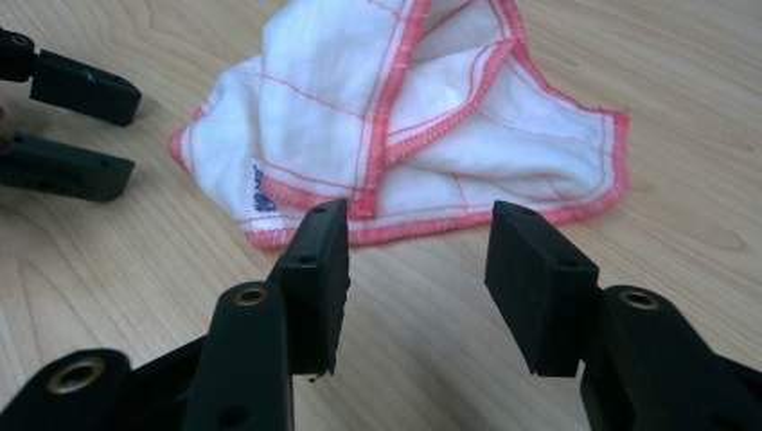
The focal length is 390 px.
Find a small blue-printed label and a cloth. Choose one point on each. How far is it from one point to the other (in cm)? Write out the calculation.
Small blue-printed label: at (265, 205), depth: about 15.9 cm
Cloth: at (392, 110), depth: about 17.4 cm
Difference in the image plane: about 6.8 cm
Depth difference = 17.4 - 15.9 = 1.5 cm
Straight-line distance = sqrt(difference in the image plane^2 + depth difference^2) = sqrt(6.8^2 + 1.5^2) = 7.0 cm
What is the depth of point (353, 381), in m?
0.14
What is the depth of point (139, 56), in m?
0.24
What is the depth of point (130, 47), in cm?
24.0
